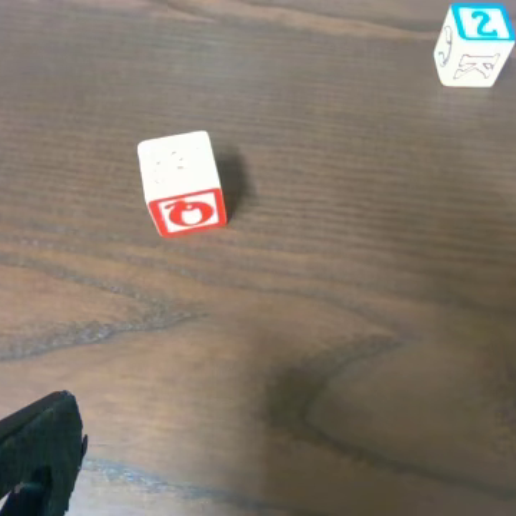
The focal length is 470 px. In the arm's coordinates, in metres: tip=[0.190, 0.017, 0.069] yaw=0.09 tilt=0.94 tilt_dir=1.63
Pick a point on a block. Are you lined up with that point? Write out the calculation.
Block: pixel (475, 43)
Where the gripper would land if lowered straight down: (291, 464)
Offset right in the image ≈ 0.089 m
Offset up in the image ≈ 0.191 m
Image right, in the arm's axes = (cos(yaw), sin(yaw)) = (cos(0.09), sin(0.09)) = (0.996, 0.090)
Image up, in the arm's axes = (-sin(yaw), cos(yaw)) = (-0.090, 0.996)
Move = offset right * image right + offset up * image up = 0.089 * (0.996, 0.090) + 0.191 * (-0.090, 0.996) = (0.071, 0.198) m
Goal = tip + move = (0.190, 0.017) + (0.071, 0.198) = (0.261, 0.215) m
Length of the move = sqrt(0.071^2 + 0.198^2) = 0.210 m
Lined up (within 0.02 m)? 0.210 >= 0.02, so no
